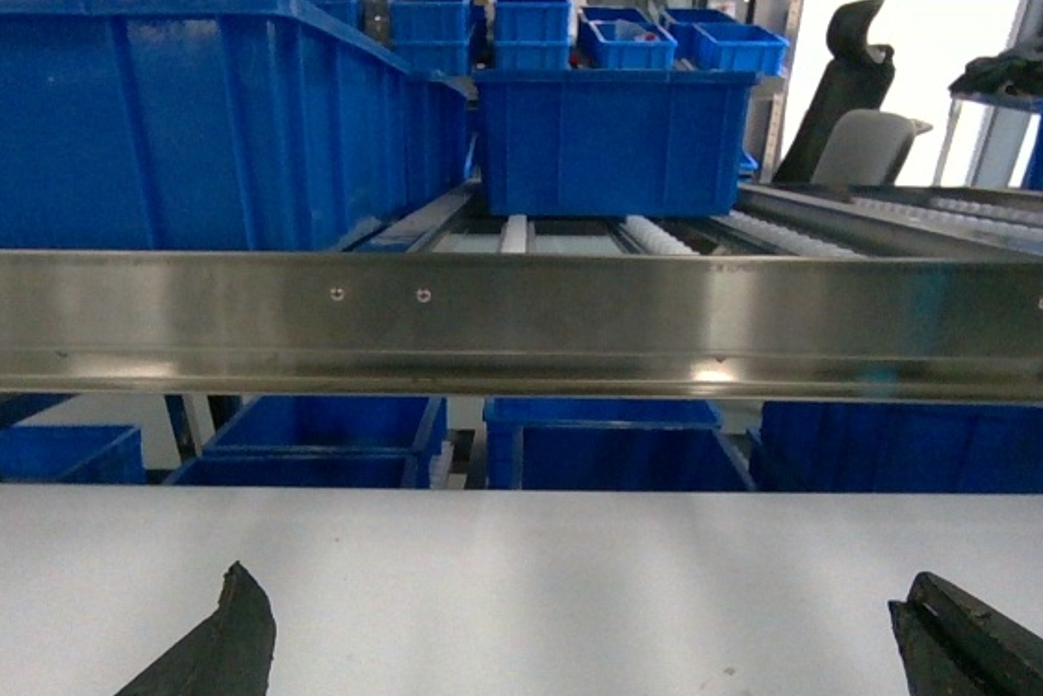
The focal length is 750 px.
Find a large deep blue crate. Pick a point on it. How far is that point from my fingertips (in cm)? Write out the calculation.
Where the fingertips would meet: at (591, 614), depth: about 10.0 cm
Large deep blue crate: at (563, 156), depth: about 93.1 cm
Ahead = object depth - fingertip depth = 93.1 - 10.0 = 83.1 cm
Right of the fingertips: about 3.7 cm
Down from the fingertips: about -38.1 cm
Straight-line distance = sqrt(ahead^2 + right^2 + down^2) = sqrt(83.1^2 + 3.7^2 + (-38.1)^2) = 91.5 cm
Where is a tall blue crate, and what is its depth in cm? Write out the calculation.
Location: (546, 444)
Edges: (488, 443), (727, 447)
Size in the image = sqrt((727 - 488)^2 + (447 - 443)^2) = 239 px
Real size: about 39.7 cm
Distance from the camera = focal length * real size / size in the image = 750 * 39.7 / 239 = 124.6 cm
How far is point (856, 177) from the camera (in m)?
1.501
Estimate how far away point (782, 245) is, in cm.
80.9
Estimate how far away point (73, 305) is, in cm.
49.2
